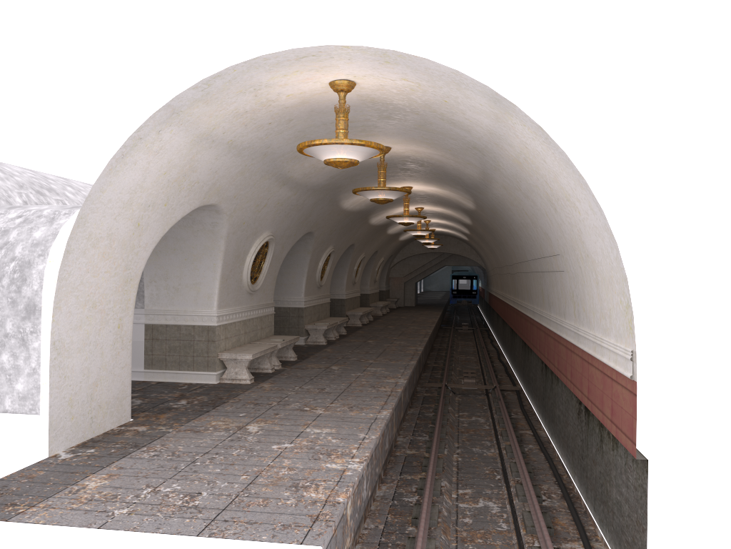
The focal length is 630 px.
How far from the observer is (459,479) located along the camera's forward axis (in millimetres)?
9371

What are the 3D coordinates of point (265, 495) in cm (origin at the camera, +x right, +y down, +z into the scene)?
(-85, 186, 535)

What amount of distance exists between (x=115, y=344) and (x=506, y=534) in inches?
202

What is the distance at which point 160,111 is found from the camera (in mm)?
6225

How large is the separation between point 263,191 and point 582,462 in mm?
6313

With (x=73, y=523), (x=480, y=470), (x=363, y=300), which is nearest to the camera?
(x=73, y=523)

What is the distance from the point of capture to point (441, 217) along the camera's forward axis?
23163 millimetres

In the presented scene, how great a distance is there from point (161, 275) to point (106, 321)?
3.50 m

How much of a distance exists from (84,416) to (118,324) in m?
1.17

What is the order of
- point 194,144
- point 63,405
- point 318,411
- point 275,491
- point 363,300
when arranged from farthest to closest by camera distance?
1. point 363,300
2. point 318,411
3. point 194,144
4. point 63,405
5. point 275,491

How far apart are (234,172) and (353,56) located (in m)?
3.27

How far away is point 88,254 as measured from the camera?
6.75 meters

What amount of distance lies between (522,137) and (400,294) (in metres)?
30.1

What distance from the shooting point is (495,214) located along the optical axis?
1346cm

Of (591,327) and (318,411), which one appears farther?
(318,411)

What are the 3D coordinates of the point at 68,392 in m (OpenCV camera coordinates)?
(-3.13, 1.24, 6.66)

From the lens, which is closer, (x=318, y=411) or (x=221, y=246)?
(x=318, y=411)

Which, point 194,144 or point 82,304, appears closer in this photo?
point 82,304

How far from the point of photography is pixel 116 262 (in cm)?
733

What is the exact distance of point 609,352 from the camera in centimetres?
646

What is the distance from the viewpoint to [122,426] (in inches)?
301

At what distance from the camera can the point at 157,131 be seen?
6513 mm

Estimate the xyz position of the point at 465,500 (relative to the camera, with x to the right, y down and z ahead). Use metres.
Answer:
(1.34, 3.03, 8.51)
